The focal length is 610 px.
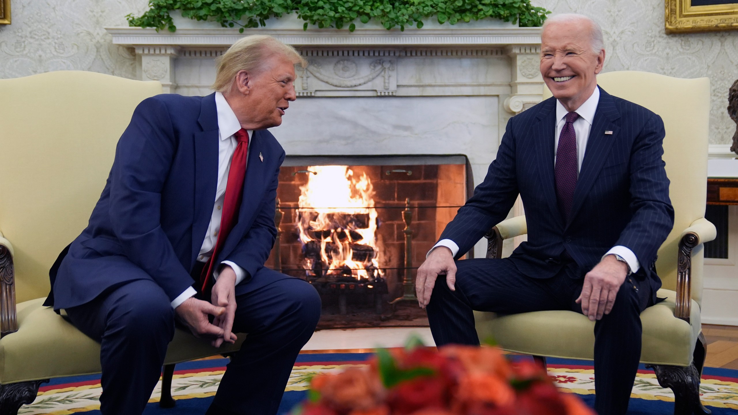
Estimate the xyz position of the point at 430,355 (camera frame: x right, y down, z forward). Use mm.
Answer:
(62, 151, 618)

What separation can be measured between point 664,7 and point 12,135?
3412mm

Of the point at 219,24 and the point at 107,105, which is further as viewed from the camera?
the point at 219,24

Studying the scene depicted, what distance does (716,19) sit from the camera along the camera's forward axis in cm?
346

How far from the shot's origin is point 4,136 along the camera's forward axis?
198cm

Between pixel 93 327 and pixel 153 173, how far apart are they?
1.39 feet

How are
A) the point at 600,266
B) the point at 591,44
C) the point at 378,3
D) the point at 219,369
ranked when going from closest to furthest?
the point at 600,266, the point at 591,44, the point at 219,369, the point at 378,3

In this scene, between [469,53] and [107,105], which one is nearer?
[107,105]

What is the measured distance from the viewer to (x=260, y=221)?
75.7 inches

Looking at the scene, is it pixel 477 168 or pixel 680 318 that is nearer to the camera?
pixel 680 318

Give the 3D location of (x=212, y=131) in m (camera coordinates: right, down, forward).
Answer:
(-0.45, -0.22, 1.75)

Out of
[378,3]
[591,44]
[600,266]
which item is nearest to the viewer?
[600,266]

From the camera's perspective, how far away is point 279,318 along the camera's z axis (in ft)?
5.48

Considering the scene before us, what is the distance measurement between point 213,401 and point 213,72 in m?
2.21

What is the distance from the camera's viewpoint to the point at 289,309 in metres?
1.68

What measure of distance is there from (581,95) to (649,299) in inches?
25.6

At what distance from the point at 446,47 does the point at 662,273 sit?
71.7 inches

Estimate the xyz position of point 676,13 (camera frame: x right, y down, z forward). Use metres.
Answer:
(1.77, -1.12, 3.50)

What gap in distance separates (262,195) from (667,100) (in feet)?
4.71

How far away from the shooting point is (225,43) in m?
3.25

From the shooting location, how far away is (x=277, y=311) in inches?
65.8

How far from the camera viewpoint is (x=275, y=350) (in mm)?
1673

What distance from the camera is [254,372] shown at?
166cm
